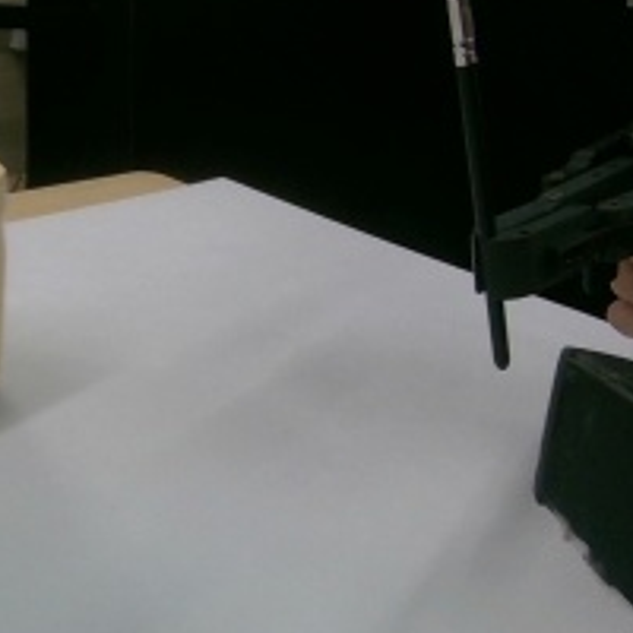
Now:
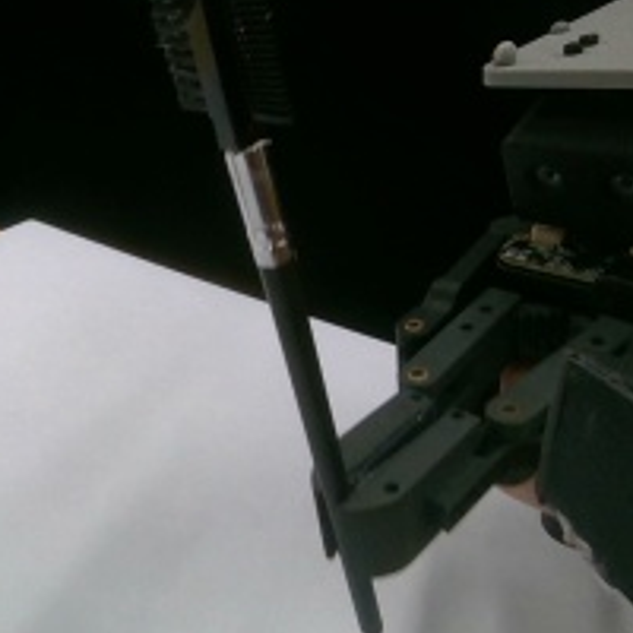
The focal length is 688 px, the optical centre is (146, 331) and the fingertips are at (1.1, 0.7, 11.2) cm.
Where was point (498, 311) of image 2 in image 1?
[621, 166]
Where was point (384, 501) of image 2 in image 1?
[517, 237]
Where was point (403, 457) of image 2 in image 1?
[535, 222]
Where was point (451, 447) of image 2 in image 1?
[568, 217]
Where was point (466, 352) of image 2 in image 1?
[592, 185]
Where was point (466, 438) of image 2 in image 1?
[580, 216]
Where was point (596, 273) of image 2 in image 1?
out of view
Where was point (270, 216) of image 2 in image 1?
[467, 33]
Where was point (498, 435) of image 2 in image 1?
[602, 220]
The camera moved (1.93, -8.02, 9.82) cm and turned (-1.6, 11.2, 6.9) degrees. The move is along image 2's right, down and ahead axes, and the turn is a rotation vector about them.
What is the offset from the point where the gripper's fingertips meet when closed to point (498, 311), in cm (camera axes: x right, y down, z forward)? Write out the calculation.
In image 1: (621, 166)
Lens distortion: small
With the camera's turn undone = (621, 166) rotated by (1.6, -11.2, -6.9) degrees = (426, 120)
Parallax in y = 120 - 311 = -191 px
Pixels from centre = 120 - 331 = -211 px
Depth = (focal length × move down - pixels from centre × move ahead) / parallax = (688 × (-8.02) - (-211) × 9.82) / (-191) = (-5517.76 - (-2072.02)) / (-191) = -3445.74 / (-191) = 18.0 cm
Right of the camera = (x - centre x) × depth / focal length = (498 - 146) × 18.0 / 688 = 9.2 cm
Down from the camera = (y - centre y) × depth / focal length = (311 - 331) × 18.0 / 688 = -0.5 cm
Offset = (right, down, depth) - fingertips = (9.2, -0.5, 18.0) - (1.1, 0.7, 11.2) = (8.1, -1.2, 6.8) cm
Between the fingers? no
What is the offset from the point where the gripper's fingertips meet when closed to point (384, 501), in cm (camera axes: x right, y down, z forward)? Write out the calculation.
In image 1: (517, 237)
Lens distortion: small
With the camera's turn undone = (517, 237) rotated by (1.6, -11.2, -6.9) degrees = (346, 192)
Parallax in y = 192 - 501 = -309 px
Pixels from centre = 192 - 331 = -139 px
Depth = (focal length × move down - pixels from centre × move ahead) / parallax = (688 × (-8.02) - (-139) × 9.82) / (-309) = (-5517.76 - (-1364.98)) / (-309) = -4152.78 / (-309) = 13.4 cm
Right of the camera = (x - centre x) × depth / focal length = (384 - 146) × 13.4 / 688 = 4.6 cm
Down from the camera = (y - centre y) × depth / focal length = (501 - 331) × 13.4 / 688 = 3.3 cm
Offset = (right, down, depth) - fingertips = (4.6, 3.3, 13.4) - (1.1, 0.7, 11.2) = (3.5, 2.6, 2.2) cm
Between the fingers? no
